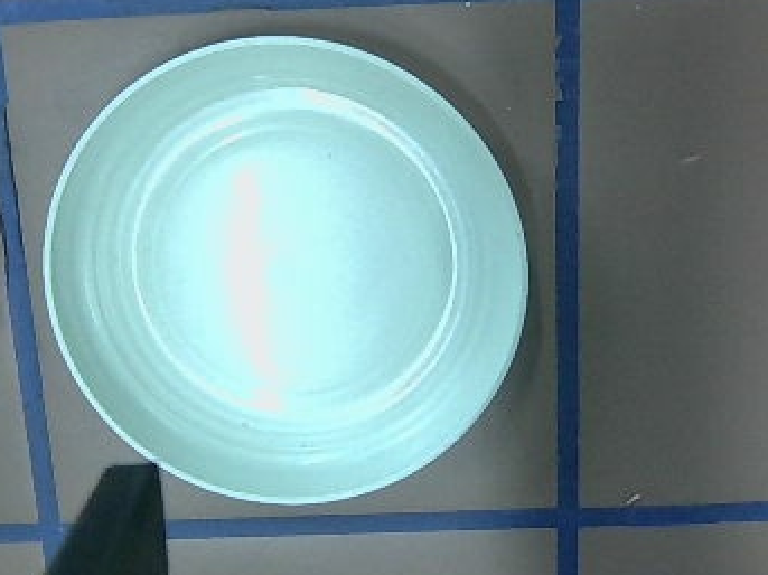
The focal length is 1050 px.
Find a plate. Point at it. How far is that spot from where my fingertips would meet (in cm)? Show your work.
Where the fingertips would meet: pixel (478, 483), depth ≈ 15.9 cm
Plate: pixel (287, 271), depth ≈ 44.6 cm
Forward = object depth - fingertip depth = 44.6 - 15.9 = 28.7 cm
Right of the fingertips ≈ -6.1 cm
Down from the fingertips ≈ -2.0 cm
Total distance = √(forward² + right² + down²) = √(28.7² + (-6.1)² + (-2.0)²) = 29.4 cm
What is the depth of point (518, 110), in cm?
43.4
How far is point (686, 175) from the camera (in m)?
0.439
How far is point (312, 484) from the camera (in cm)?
45.1
